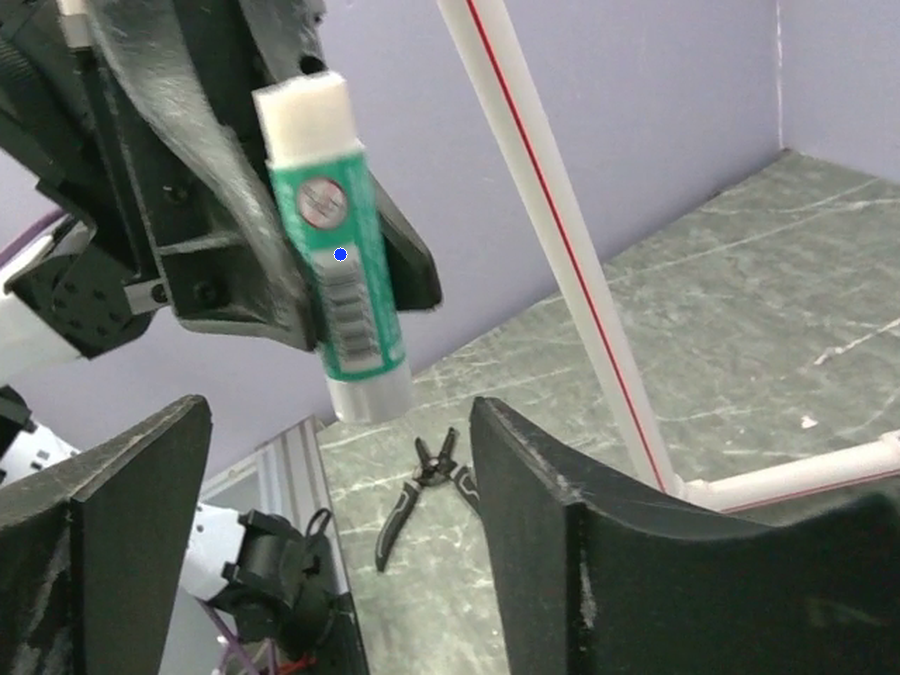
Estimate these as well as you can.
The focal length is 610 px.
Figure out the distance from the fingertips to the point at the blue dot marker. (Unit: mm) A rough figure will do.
43 mm

